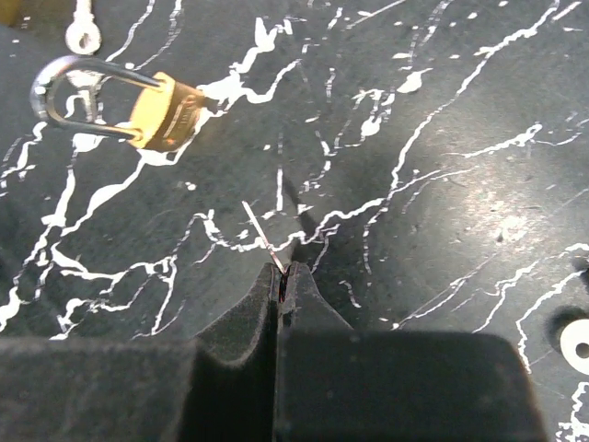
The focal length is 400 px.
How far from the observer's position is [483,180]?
14.6 cm

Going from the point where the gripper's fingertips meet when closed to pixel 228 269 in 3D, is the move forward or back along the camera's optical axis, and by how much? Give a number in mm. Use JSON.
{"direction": "forward", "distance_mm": 30}

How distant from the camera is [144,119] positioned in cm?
15.3

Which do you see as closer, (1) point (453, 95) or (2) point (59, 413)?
(2) point (59, 413)

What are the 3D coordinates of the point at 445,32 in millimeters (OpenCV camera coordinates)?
(55, -69, 144)

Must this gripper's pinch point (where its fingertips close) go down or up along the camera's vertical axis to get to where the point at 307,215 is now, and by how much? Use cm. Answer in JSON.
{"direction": "up", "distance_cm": 2.1}

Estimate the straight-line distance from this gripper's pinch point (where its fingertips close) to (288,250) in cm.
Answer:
2.2

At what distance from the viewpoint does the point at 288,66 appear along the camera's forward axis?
0.530 ft

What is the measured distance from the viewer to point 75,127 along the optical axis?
126 mm

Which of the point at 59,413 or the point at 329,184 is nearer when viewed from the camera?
the point at 59,413

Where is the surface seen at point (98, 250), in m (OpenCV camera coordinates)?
(-0.095, 0.014, 0.197)

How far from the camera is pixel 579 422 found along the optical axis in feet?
0.478

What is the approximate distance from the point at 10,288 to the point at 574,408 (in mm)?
270

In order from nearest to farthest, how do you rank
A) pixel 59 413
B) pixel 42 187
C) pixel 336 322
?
1. pixel 59 413
2. pixel 336 322
3. pixel 42 187

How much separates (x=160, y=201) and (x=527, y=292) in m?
0.158

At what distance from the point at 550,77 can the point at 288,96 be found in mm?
96

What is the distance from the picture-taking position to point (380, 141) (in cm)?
15.5

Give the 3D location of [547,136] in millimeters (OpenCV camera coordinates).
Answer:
(90, -30, 139)

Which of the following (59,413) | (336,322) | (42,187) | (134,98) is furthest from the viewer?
(42,187)

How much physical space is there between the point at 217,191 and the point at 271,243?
0.107 feet

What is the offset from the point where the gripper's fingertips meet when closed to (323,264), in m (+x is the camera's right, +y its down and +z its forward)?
(0.015, -0.001, 0.017)

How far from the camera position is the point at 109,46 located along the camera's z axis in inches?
7.21

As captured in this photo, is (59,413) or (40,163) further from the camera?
(40,163)

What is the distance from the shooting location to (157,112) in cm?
15.1

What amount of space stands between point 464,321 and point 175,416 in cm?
14.6

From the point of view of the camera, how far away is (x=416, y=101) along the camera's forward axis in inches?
5.89

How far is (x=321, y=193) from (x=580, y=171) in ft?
0.308
